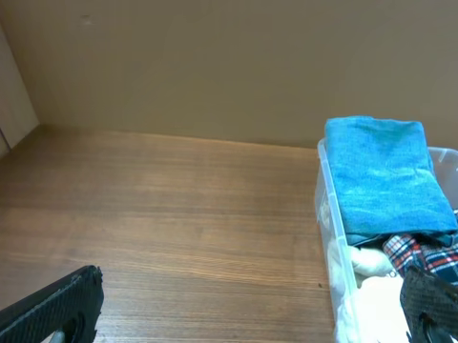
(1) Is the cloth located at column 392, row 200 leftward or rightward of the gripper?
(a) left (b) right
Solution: b
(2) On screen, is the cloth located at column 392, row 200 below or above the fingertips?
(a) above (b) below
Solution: a
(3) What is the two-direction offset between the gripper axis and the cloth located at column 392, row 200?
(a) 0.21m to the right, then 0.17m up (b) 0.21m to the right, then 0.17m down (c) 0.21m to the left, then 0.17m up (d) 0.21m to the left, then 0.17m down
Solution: b
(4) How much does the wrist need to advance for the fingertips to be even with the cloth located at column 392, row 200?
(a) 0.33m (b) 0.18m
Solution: a
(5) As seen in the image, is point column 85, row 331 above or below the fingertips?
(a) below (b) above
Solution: a
